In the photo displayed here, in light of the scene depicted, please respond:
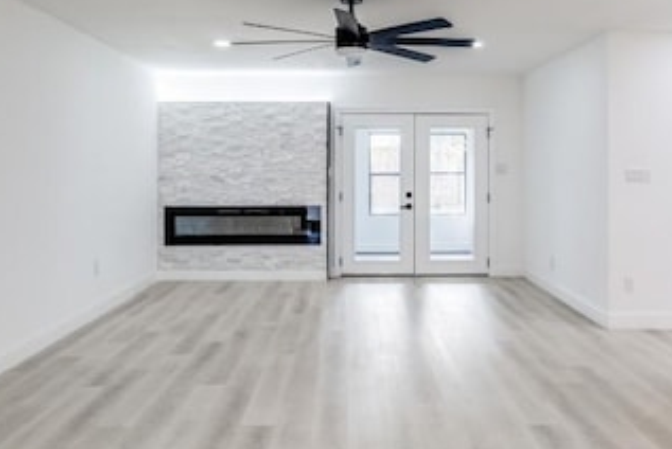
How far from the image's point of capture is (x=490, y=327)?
5.61 metres

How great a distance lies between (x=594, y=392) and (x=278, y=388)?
1.94 metres

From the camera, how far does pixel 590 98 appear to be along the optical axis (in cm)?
574

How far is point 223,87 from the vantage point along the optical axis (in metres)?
7.83

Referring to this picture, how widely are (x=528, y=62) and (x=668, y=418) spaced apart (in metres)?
4.35

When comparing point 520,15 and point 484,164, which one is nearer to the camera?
point 520,15

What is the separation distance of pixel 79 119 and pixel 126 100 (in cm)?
118

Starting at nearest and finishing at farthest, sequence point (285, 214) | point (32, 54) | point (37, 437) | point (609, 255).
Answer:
1. point (37, 437)
2. point (32, 54)
3. point (609, 255)
4. point (285, 214)

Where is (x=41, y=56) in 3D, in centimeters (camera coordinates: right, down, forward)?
(-225, -130, 475)

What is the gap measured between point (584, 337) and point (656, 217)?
126 centimetres

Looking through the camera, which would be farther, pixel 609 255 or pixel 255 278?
pixel 255 278

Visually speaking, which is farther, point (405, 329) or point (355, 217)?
point (355, 217)

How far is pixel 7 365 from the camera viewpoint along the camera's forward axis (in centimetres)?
446

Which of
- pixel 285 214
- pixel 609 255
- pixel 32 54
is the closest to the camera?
pixel 32 54

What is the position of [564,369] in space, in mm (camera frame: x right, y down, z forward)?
(1563, 965, 4452)

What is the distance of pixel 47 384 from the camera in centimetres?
418

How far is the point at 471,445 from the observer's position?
327 centimetres

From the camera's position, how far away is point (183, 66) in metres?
7.23

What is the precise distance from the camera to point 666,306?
5553 millimetres

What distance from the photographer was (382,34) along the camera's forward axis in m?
4.19

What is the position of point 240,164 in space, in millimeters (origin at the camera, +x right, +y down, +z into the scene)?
(-1158, -764, 7719)

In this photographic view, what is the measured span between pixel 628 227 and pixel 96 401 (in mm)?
4342

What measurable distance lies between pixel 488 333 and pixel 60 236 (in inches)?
141
